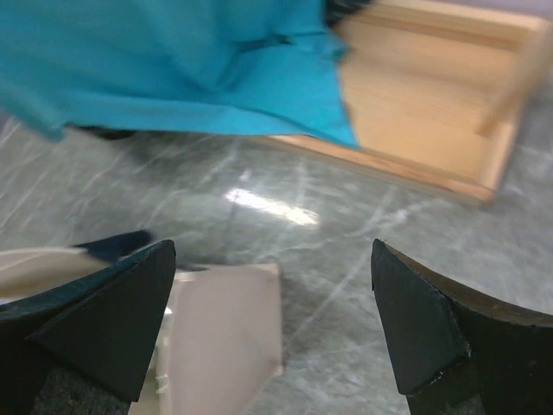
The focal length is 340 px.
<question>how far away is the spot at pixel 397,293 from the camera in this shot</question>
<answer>0.11 m</answer>
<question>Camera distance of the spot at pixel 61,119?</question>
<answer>0.37 m</answer>
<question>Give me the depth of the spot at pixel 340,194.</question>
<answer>0.48 m</answer>
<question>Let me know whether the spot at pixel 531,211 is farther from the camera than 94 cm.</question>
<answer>No</answer>
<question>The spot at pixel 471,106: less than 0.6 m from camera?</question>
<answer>Yes</answer>
